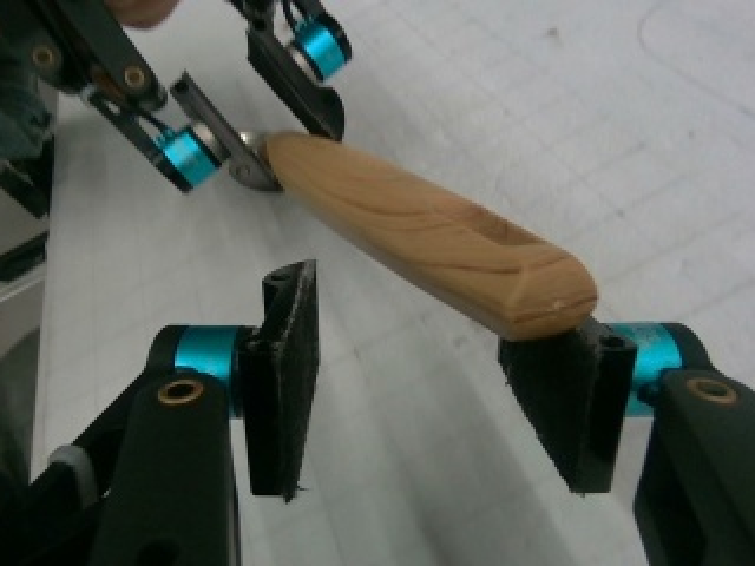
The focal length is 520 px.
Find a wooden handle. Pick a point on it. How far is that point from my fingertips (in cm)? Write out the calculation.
Where the fingertips would meet: at (399, 312), depth ≈ 11.2 cm
Wooden handle: at (510, 279), depth ≈ 7.5 cm
Forward = object depth − fingertip depth = 7.5 − 11.2 = -3.7 cm
Right of the fingertips ≈ 1.3 cm
Down from the fingertips ≈ -0.7 cm
Total distance = √(forward² + right² + down²) = √((-3.7)² + 1.3² + (-0.7)²) = 4.0 cm
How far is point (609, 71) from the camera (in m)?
0.199
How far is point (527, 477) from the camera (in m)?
0.128
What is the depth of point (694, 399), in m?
0.064
